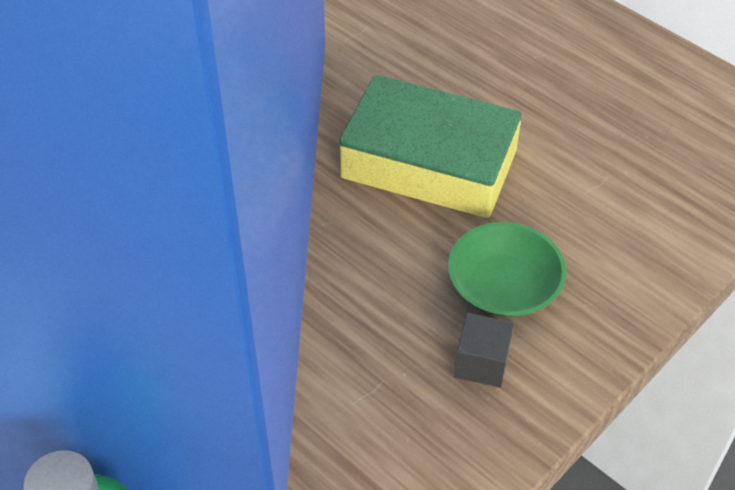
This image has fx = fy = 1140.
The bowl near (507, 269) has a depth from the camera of 77.0 cm.
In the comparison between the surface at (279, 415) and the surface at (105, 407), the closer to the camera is the surface at (105, 407).
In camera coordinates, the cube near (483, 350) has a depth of 69.7 cm.
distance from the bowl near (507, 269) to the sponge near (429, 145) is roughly 10.3 cm
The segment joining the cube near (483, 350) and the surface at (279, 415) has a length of 15.0 cm.
